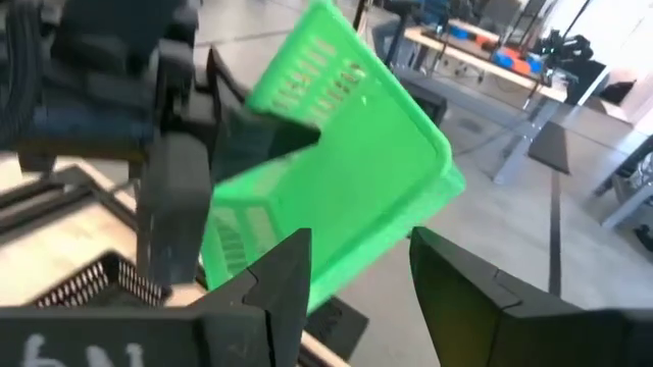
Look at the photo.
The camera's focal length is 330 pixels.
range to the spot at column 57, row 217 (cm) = 56
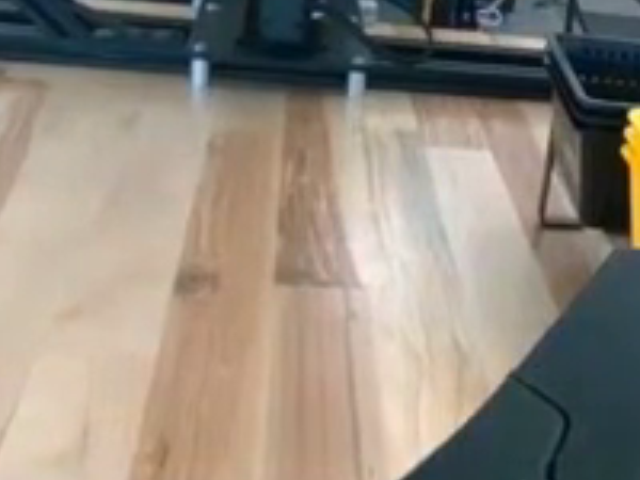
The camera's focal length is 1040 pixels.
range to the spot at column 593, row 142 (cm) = 46
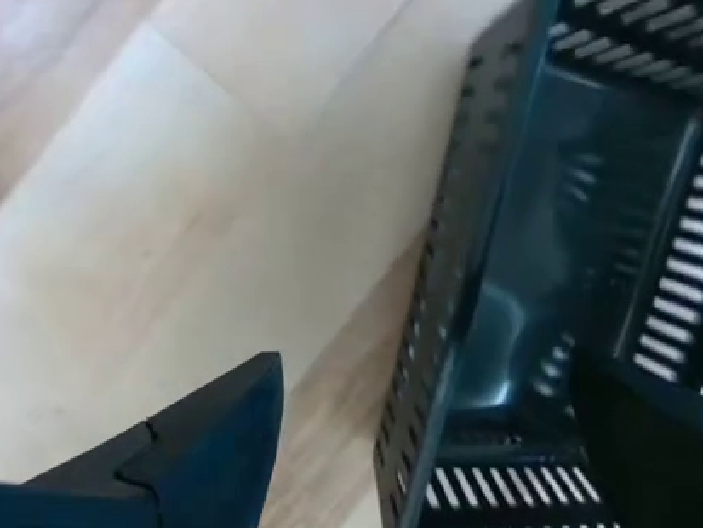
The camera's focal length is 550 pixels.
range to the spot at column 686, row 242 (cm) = 17
